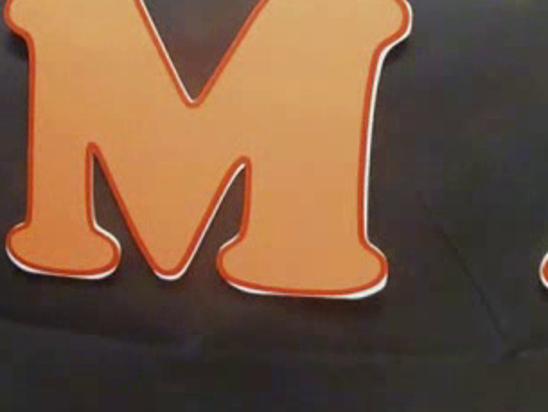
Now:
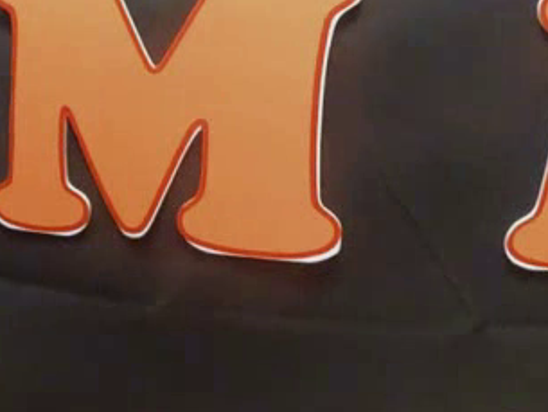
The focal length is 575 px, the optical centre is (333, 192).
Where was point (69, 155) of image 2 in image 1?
[96, 194]
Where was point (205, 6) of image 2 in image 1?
[246, 37]
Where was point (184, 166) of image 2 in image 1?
[224, 205]
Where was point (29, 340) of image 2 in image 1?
[49, 385]
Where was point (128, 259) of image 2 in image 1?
[161, 302]
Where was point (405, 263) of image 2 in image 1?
[444, 294]
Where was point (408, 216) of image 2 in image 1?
[449, 248]
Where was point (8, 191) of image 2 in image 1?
[26, 232]
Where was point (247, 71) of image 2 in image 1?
[291, 105]
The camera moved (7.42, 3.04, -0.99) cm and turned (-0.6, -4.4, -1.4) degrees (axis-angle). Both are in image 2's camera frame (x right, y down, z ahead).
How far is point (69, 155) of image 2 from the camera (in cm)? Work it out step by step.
Same point in image 1: (96, 194)
Lens distortion: too large to triangulate
Depth by eye: about 48.4 cm
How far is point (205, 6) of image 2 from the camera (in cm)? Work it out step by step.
Same point in image 1: (246, 37)
Lens distortion: too large to triangulate
Depth by eye: about 45.0 cm
